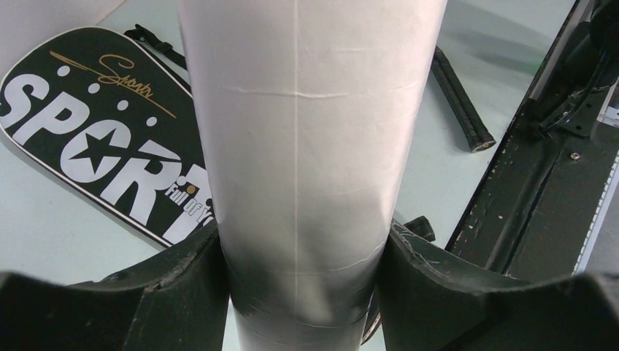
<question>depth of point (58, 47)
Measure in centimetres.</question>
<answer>Roughly 53.1 cm</answer>
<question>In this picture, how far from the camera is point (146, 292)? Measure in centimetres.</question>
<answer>Roughly 5.5 cm</answer>
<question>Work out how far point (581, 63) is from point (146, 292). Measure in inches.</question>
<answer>Roughly 21.4 in</answer>
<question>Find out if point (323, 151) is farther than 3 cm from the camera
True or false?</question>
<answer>True</answer>
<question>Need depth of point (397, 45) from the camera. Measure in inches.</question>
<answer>Roughly 2.5 in</answer>
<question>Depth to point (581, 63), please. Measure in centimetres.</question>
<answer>Roughly 40.5 cm</answer>
